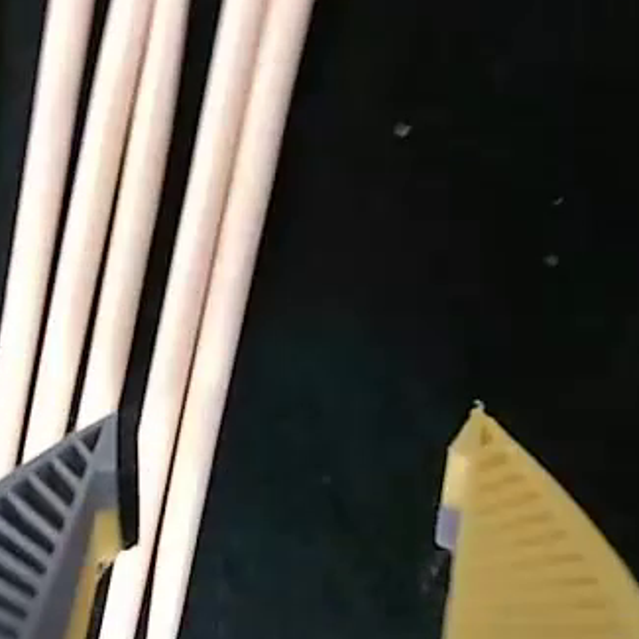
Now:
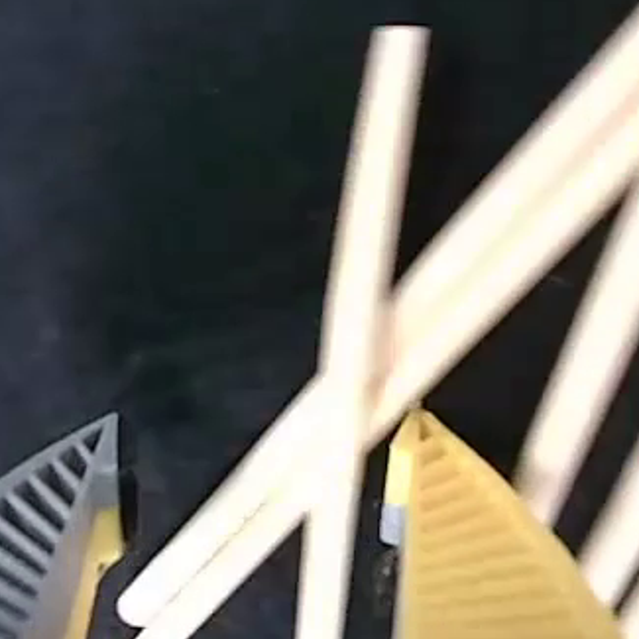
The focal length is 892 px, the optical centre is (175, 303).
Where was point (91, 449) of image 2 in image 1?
on the gripper
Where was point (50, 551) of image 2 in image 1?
on the gripper
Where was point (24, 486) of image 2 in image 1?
on the gripper
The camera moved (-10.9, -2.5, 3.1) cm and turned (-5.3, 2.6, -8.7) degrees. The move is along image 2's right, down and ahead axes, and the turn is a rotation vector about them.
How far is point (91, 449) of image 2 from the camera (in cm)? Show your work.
Same point in image 1: it moves with the camera, so can't triangulate
Depth by eye ≈ 11.9 cm
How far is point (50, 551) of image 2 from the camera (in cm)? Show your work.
Same point in image 1: it moves with the camera, so can't triangulate
Depth by eye ≈ 9.9 cm
